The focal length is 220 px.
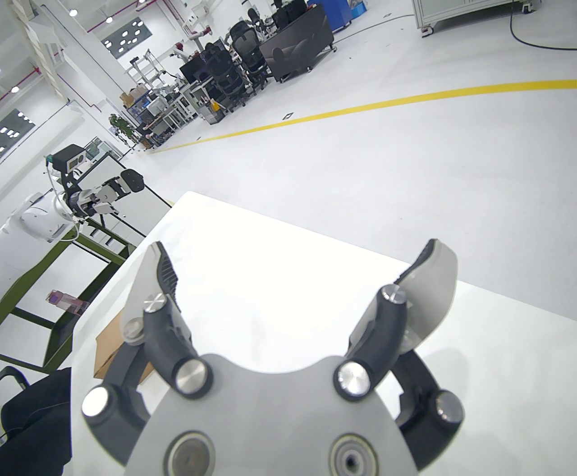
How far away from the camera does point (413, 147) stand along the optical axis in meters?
1.214

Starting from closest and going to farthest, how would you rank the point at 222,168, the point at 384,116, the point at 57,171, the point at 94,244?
the point at 57,171 < the point at 94,244 < the point at 384,116 < the point at 222,168

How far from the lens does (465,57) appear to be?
1494 mm

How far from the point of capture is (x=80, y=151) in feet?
1.412

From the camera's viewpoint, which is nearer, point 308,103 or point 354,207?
point 354,207

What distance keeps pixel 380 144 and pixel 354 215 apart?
23.49 inches

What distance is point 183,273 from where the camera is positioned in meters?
0.480

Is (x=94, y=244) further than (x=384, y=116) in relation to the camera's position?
No

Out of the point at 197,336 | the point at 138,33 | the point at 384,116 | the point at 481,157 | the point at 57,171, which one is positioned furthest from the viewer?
the point at 138,33

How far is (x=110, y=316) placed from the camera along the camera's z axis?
0.529m

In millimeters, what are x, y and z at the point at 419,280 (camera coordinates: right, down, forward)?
(51, 21, 78)

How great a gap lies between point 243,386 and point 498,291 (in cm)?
92.2

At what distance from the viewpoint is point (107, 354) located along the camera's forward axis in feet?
1.012

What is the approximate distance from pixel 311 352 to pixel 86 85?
258.97 inches

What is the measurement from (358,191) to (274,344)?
110.7cm

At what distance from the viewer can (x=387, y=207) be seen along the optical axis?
41.61 inches

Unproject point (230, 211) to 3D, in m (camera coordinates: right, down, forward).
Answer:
(-0.135, -0.033, 0.534)

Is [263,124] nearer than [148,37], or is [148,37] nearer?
[263,124]

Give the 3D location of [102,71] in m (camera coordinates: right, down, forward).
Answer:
(-3.448, -2.886, 3.731)

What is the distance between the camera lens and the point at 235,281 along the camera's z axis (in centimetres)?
37.6

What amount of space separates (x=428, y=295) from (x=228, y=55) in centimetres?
383.6

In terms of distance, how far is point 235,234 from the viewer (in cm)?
46.1

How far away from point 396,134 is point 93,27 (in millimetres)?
6623
